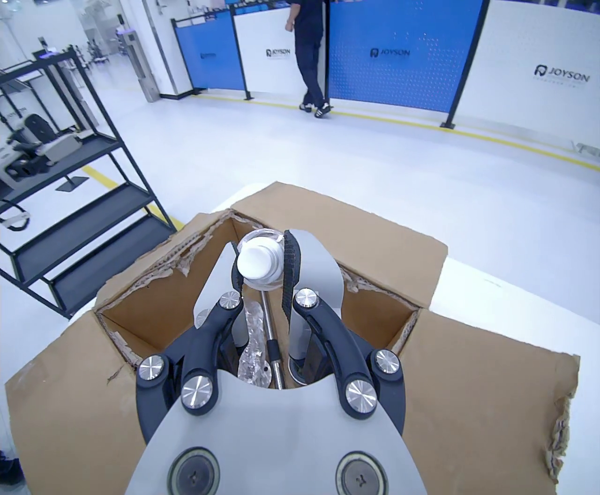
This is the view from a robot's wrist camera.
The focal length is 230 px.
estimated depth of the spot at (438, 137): 197 centimetres
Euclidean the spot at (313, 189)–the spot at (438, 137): 139 centimetres
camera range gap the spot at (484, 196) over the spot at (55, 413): 123 centimetres
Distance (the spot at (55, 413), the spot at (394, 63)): 299 centimetres
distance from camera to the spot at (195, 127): 284 centimetres
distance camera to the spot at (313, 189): 169 centimetres
